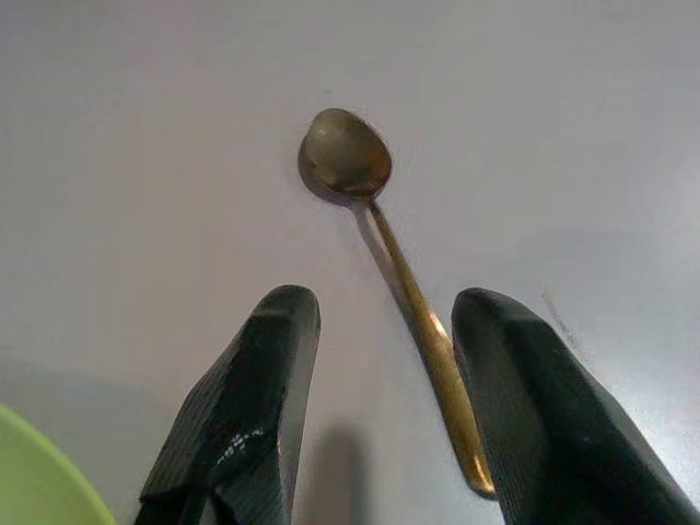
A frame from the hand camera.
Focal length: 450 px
### Say how far the handle at x=432, y=351 is from point x=620, y=305. (in cm) Reply in plain English.
The handle at x=432, y=351 and point x=620, y=305 are 8.2 cm apart.

### Point x=620, y=305 further away than point x=397, y=479?
Yes

### what depth is the handle at x=432, y=351 at
(in cm) Reply in plain English.
The camera sees the handle at x=432, y=351 at a depth of 16.8 cm.

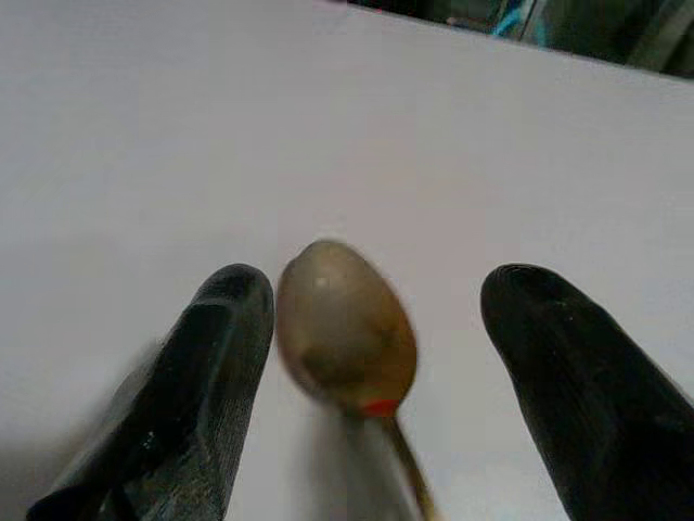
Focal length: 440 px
### Say how far point x=350, y=254 is from the spoon at x=344, y=331. (in cm) Reply in plain English.
Point x=350, y=254 and the spoon at x=344, y=331 are 3.3 cm apart.

### Point x=313, y=434 further away than the spoon at x=344, y=331?
No

### what depth is point x=244, y=225 at
(in cm) Reply in plain English.
The camera sees point x=244, y=225 at a depth of 17.1 cm.

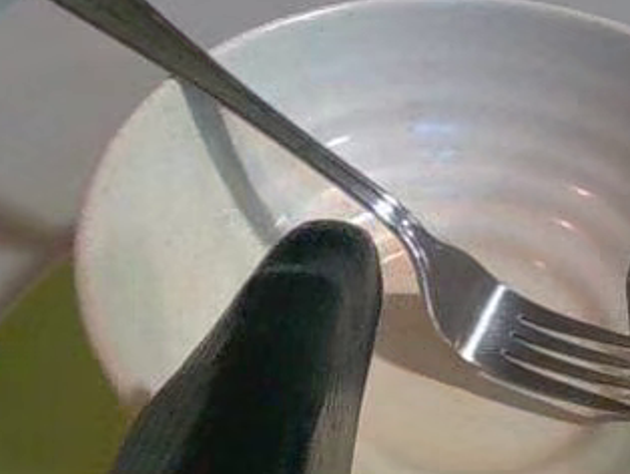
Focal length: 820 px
### Say how far point x=243, y=412 is from the shiny silver fork at x=318, y=157. (in cm) Reply in plain English.
Point x=243, y=412 and the shiny silver fork at x=318, y=157 are 12.7 cm apart.

### The shiny silver fork at x=318, y=157 further away than point x=249, y=338?
Yes

### what depth is point x=500, y=167 at
(in cm) Reply in plain English.
The camera sees point x=500, y=167 at a depth of 22.3 cm.

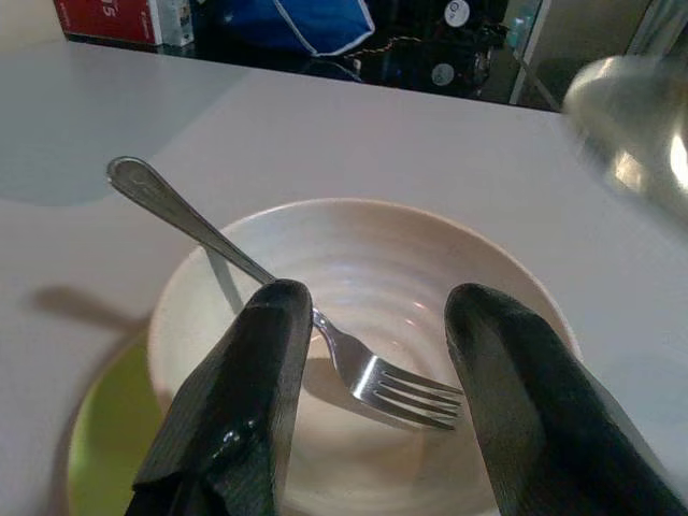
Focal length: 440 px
### Say how far the fork at x=324, y=334 is from point x=261, y=316. (in cm) Reply in plain English.
The fork at x=324, y=334 and point x=261, y=316 are 13.3 cm apart.

### Point x=209, y=117 further away than the fork at x=324, y=334?
Yes

### what depth is point x=362, y=471 at
(in cm) Reply in plain English.
The camera sees point x=362, y=471 at a depth of 17.5 cm.

